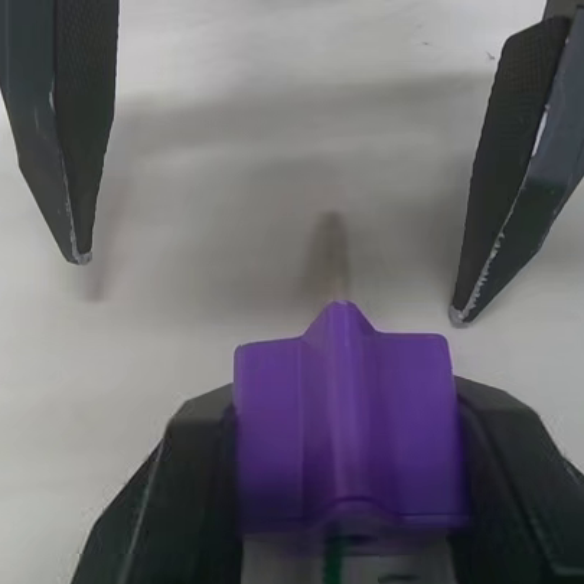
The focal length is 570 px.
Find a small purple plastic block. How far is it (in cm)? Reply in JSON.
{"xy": [349, 428], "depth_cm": 7.0}
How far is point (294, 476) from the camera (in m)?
0.075
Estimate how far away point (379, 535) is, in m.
0.076
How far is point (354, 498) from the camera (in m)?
0.066
